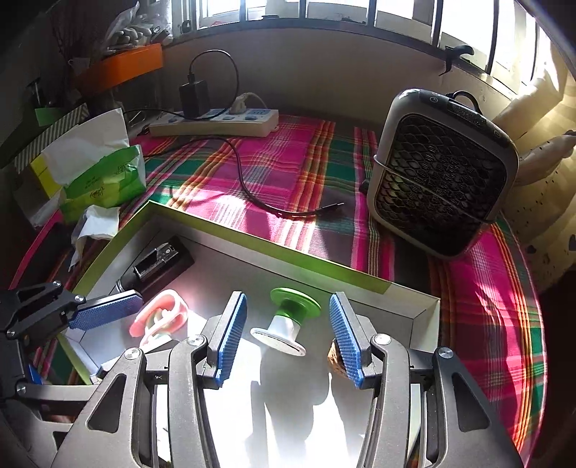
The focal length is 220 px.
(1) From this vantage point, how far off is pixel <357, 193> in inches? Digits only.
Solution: 9.3
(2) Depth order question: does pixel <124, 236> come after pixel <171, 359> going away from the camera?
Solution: Yep
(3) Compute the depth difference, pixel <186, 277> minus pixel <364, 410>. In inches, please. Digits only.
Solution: 2.3
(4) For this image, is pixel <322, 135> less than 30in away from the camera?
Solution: Yep
